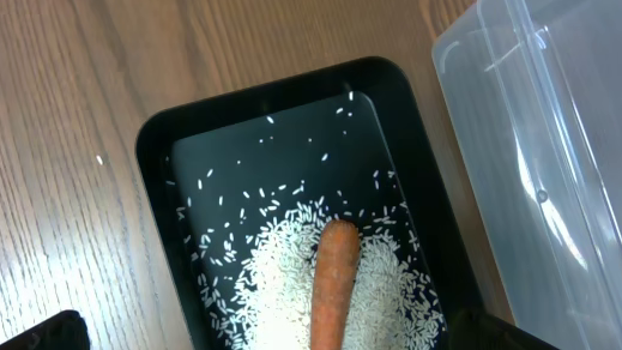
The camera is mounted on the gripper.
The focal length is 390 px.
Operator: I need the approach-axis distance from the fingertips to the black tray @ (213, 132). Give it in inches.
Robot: 7.9 in.
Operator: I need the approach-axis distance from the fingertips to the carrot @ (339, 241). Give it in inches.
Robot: 5.8 in.
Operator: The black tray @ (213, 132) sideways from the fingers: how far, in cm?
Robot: Left by 3.7 cm.
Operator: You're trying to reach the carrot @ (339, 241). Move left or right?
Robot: Right.
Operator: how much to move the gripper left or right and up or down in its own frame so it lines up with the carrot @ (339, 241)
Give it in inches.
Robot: Right by 1.9 in, then down by 2.8 in.
